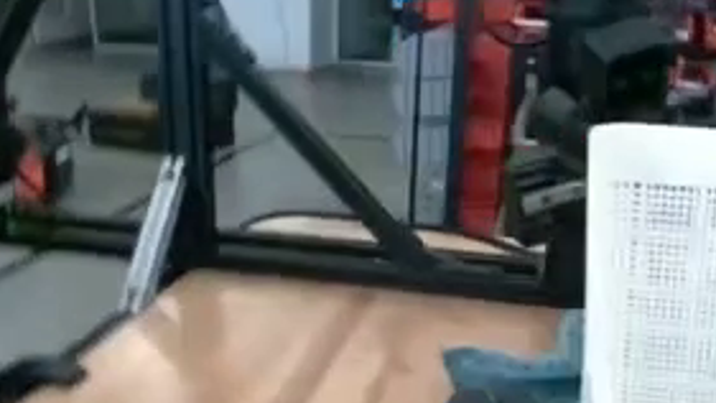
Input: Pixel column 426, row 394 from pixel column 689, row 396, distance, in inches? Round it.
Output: 8 inches
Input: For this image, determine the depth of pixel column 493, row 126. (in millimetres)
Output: 2575 millimetres
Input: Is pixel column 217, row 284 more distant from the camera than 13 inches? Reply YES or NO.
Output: YES
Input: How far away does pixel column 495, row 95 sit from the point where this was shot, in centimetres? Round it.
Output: 256 centimetres
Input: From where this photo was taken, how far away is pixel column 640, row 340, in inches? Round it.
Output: 15 inches
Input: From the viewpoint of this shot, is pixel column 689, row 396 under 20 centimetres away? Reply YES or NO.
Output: NO
